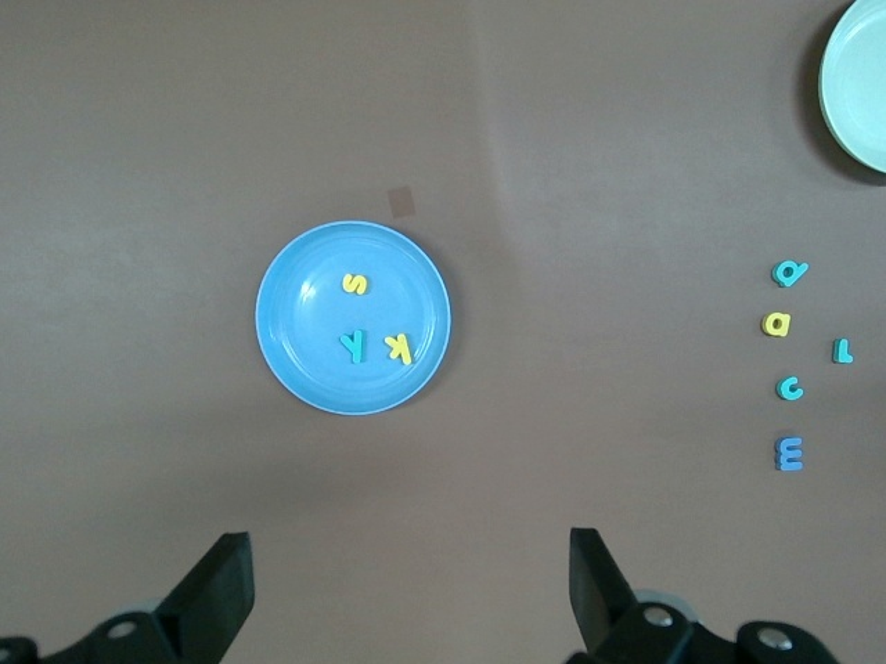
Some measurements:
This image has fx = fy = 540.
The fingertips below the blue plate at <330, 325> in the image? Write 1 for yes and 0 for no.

1

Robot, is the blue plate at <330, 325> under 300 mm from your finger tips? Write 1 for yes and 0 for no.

0

